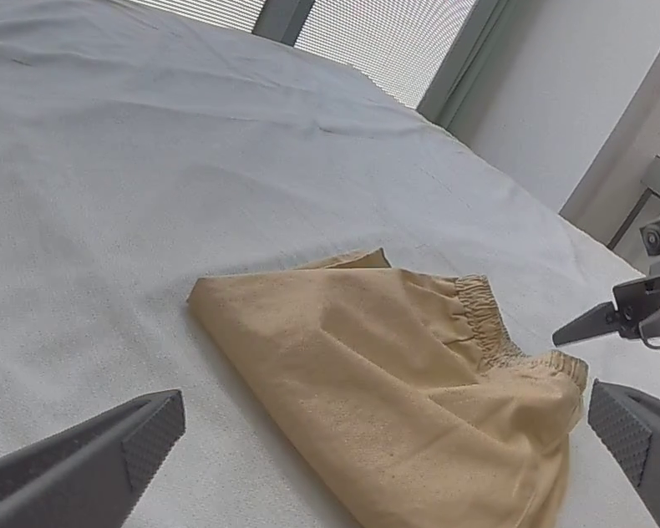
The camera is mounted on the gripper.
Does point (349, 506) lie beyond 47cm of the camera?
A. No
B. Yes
A. No
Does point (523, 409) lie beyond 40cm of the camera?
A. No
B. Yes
A. No
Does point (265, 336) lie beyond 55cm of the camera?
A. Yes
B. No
B. No
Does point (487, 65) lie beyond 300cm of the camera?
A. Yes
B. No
B. No
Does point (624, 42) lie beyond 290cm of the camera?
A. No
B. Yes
A. No
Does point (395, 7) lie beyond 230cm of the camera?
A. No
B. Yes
A. No
